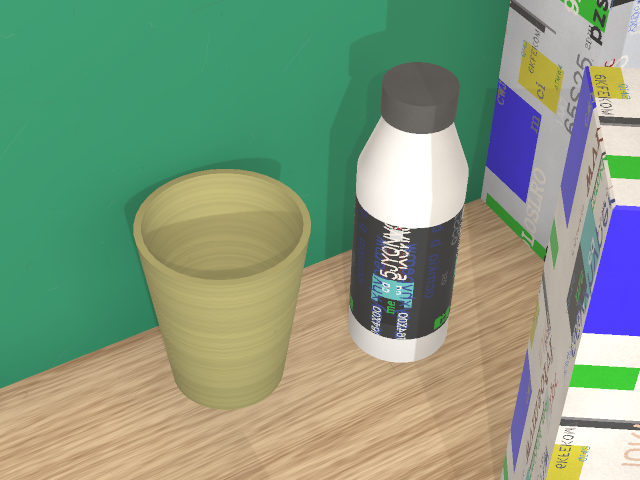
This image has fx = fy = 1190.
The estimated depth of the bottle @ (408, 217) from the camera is 0.473 m.
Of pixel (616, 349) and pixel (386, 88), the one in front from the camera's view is pixel (616, 349).
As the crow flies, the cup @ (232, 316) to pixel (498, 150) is 0.191 m.
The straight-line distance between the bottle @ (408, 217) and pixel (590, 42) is 0.110 m.
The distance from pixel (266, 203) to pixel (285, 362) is 0.077 m.
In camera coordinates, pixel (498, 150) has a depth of 0.586 m.
